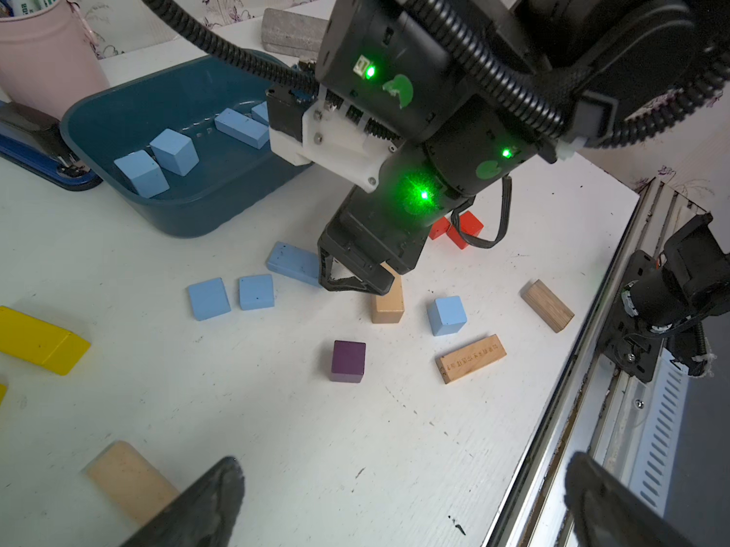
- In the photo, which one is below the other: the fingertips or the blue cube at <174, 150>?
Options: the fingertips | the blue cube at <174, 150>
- the fingertips
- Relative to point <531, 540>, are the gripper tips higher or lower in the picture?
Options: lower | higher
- higher
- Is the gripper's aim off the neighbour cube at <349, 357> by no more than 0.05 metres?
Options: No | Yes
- No
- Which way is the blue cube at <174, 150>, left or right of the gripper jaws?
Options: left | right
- left
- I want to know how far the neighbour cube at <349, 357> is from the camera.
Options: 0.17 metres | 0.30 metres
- 0.30 metres
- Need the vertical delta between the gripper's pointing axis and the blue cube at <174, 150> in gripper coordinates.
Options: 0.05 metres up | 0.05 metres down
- 0.05 metres up
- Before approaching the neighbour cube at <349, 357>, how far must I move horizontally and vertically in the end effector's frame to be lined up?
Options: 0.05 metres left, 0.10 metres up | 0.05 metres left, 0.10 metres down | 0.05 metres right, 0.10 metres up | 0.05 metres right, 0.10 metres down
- 0.05 metres left, 0.10 metres down
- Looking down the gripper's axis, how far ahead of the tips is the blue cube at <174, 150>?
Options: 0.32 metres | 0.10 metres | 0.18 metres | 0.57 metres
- 0.32 metres
